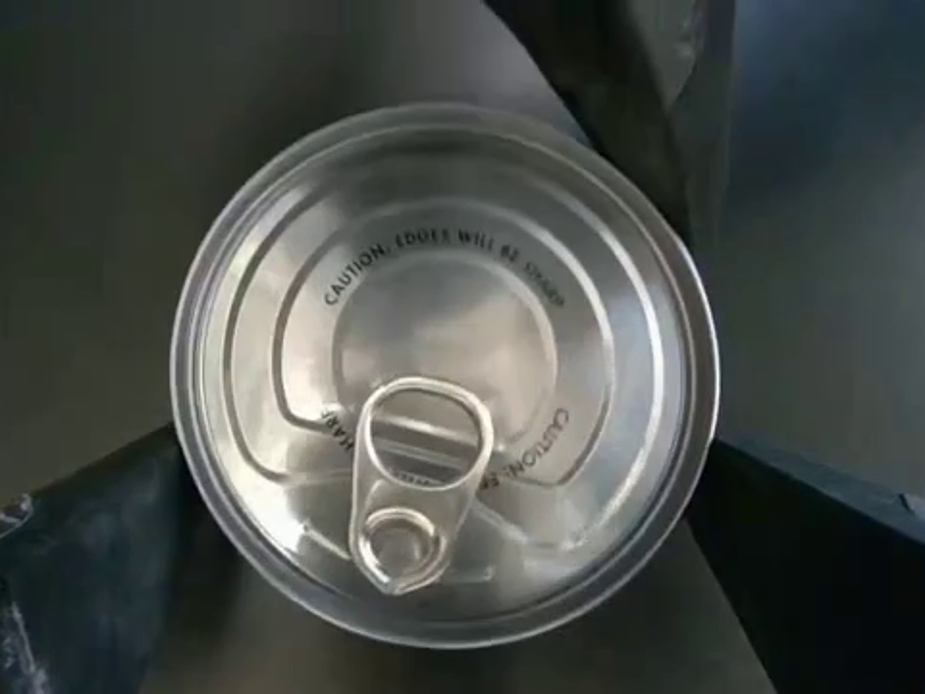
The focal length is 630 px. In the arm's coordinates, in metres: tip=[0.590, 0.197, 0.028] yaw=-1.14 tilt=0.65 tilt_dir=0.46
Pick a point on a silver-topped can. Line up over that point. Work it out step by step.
Silver-topped can: pixel (446, 367)
Spot straight below the gripper: (456, 454)
Offset right in the picture ~ -0.003 m
Offset up in the picture ~ 0.011 m
Picture right, in the arm's axes = (cos(yaw), sin(yaw)) = (cos(-1.14), sin(-1.14)) = (0.418, -0.909)
Picture up, in the arm's axes = (-sin(yaw), cos(yaw)) = (0.909, 0.418)
Move = offset right * picture right + offset up * picture up = -0.003 * (0.418, -0.909) + 0.011 * (0.909, 0.418) = (0.009, 0.007) m
New position = tip + move = (0.590, 0.197) + (0.009, 0.007) = (0.599, 0.204) m
Length of the move = sqrt(0.009**2 + 0.007**2) = 0.011 m
Lined up before moving (within 0.02 m)? 0.011 < 0.02, so yes
